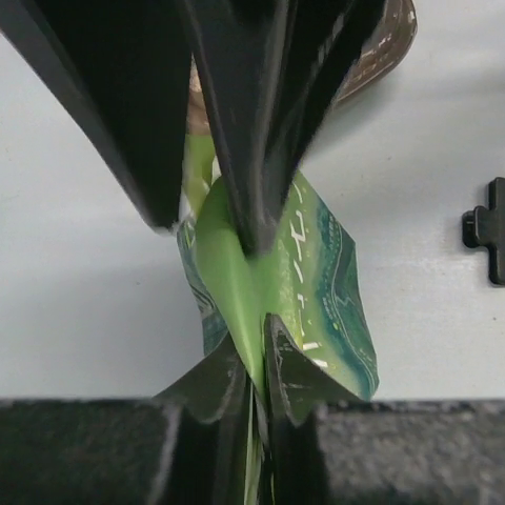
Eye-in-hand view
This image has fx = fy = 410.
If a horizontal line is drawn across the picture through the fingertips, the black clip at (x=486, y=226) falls above it.
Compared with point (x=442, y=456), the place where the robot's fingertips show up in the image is higher.
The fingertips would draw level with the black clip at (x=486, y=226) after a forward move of 17.3cm.
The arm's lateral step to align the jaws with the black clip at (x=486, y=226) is 20.3cm right.
